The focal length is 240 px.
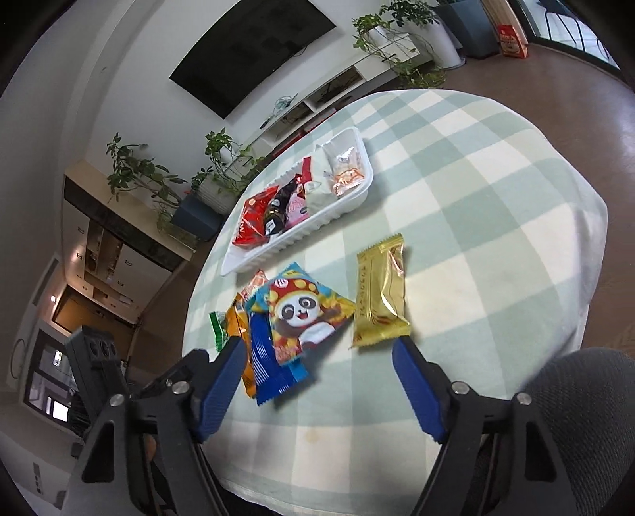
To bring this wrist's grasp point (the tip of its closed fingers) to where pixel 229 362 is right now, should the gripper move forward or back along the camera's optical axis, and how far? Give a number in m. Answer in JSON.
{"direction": "back", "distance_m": 0.037}

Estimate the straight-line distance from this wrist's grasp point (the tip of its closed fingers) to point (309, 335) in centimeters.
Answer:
6.2

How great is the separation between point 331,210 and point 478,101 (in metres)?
0.27

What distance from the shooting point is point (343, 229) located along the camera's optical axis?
26.8 cm

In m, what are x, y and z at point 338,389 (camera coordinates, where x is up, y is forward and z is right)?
(-0.087, 0.173, 0.016)

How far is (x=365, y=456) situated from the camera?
0.13 m

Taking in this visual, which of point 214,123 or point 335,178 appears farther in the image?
point 214,123

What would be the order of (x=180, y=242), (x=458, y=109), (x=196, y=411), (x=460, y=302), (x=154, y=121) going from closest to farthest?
1. (x=196, y=411)
2. (x=460, y=302)
3. (x=458, y=109)
4. (x=154, y=121)
5. (x=180, y=242)

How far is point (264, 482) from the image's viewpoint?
0.523 feet

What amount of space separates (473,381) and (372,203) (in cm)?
20.4

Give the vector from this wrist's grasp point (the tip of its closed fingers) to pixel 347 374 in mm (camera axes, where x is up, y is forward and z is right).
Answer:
(-39, 46, 21)

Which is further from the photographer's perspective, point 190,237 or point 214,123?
point 190,237

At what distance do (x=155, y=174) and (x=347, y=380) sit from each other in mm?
2821

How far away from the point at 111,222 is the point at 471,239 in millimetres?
3669

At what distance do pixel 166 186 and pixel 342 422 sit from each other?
278.9cm

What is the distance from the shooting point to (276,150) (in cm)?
197.8

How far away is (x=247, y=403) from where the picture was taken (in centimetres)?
23.1

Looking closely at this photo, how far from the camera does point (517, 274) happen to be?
121 millimetres

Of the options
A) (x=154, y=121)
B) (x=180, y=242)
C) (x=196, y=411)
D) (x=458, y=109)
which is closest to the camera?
(x=196, y=411)

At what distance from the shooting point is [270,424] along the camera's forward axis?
19.5cm

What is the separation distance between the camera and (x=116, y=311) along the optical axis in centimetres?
368.1

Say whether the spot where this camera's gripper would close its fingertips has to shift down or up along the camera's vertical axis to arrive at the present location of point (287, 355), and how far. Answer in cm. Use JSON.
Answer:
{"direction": "down", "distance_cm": 2.6}

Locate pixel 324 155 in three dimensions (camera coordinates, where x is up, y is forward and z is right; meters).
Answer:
(0.187, 0.348, 0.011)

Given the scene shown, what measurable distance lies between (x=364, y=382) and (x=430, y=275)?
0.306ft

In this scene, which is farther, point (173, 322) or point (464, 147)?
point (173, 322)

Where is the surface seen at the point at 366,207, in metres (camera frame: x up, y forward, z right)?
(0.075, 0.259, 0.054)

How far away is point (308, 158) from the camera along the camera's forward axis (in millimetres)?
339
